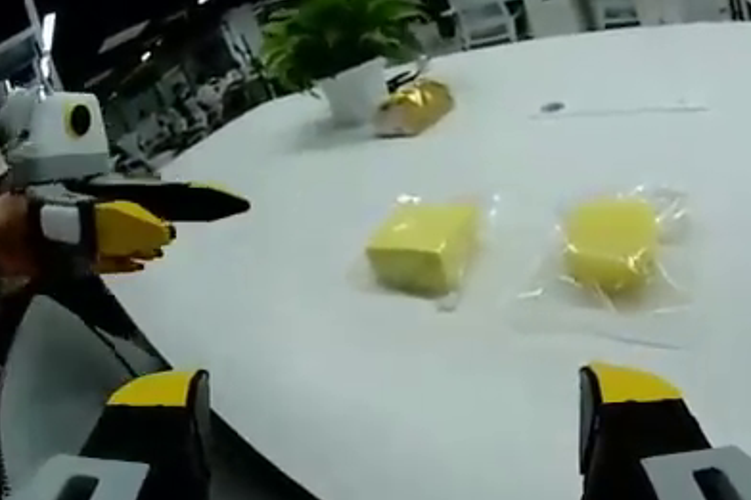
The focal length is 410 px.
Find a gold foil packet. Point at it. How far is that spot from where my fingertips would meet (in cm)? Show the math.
Where the fingertips would meet: pixel (427, 362), depth: about 12.8 cm
Gold foil packet: pixel (422, 102), depth: about 71.5 cm
Ahead = object depth - fingertip depth = 71.5 - 12.8 = 58.7 cm
Right of the fingertips: about 4.1 cm
Down from the fingertips: about -22.6 cm
Straight-line distance = sqrt(ahead^2 + right^2 + down^2) = sqrt(58.7^2 + 4.1^2 + (-22.6)^2) = 63.0 cm
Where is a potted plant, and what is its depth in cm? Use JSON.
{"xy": [334, 41], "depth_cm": 75.7}
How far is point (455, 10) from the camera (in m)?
3.45
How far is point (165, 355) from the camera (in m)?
0.39
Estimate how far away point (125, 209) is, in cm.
17.6
